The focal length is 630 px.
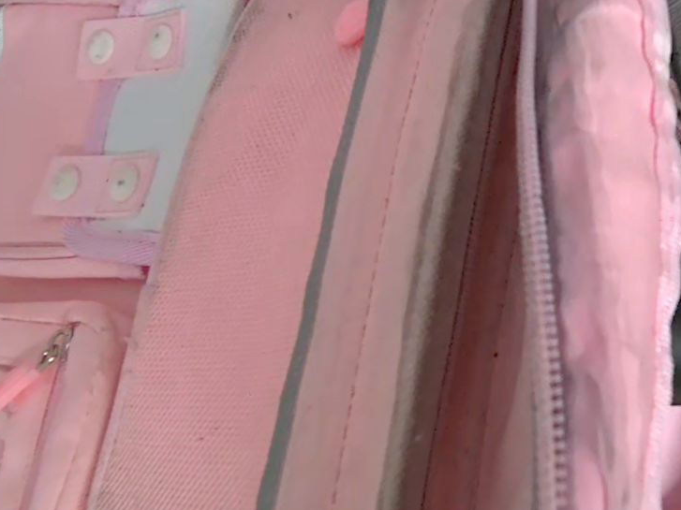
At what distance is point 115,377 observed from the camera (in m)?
0.270

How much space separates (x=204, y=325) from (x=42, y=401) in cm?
10.0

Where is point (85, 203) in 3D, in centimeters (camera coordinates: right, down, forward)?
(-9.8, -2.0, 30.6)

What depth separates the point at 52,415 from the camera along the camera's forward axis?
0.270 meters

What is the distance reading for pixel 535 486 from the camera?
0.080 meters

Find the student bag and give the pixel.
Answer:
[237,273]

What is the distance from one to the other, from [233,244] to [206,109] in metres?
0.058

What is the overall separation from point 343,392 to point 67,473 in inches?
5.50

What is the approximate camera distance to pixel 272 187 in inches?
8.07

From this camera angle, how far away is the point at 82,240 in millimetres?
300

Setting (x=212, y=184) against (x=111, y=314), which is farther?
(x=111, y=314)

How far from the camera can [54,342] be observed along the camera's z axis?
283mm

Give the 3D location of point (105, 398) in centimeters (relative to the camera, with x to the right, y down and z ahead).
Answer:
(-8.0, 5.0, 26.7)

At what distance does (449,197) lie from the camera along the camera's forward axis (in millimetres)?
157

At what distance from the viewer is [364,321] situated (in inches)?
6.42

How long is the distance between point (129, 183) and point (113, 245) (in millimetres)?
25
